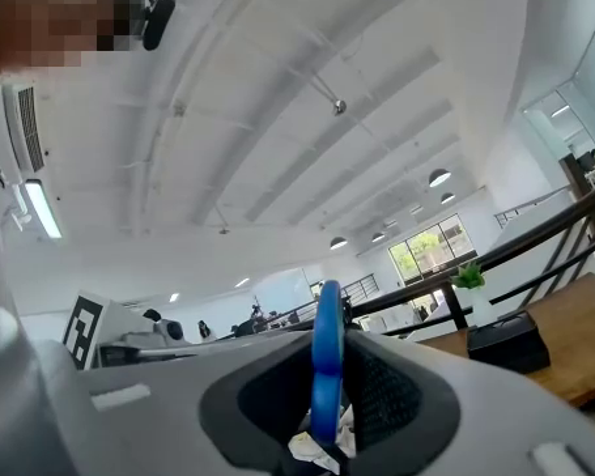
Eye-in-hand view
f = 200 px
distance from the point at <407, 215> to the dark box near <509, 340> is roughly 7.2m
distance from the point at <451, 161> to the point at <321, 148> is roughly 4.6m
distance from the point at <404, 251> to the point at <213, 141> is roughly 7.0m
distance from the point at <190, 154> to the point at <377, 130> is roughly 3.7m
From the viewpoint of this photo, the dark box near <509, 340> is 0.4m away.
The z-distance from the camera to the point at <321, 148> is 3.9m.
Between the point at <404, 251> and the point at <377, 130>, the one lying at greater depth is the point at <404, 251>.
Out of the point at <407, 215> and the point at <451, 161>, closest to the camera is the point at <451, 161>.
